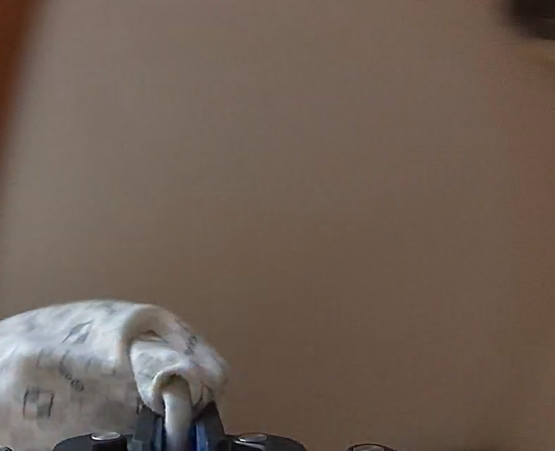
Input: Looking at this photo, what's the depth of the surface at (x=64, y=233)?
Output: 33.7 cm
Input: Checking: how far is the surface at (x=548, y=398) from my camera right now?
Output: 54.5 cm
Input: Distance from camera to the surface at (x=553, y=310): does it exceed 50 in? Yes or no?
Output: No
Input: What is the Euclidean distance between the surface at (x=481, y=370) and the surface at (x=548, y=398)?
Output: 9.5 cm
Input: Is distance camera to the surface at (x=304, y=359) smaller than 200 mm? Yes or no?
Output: No
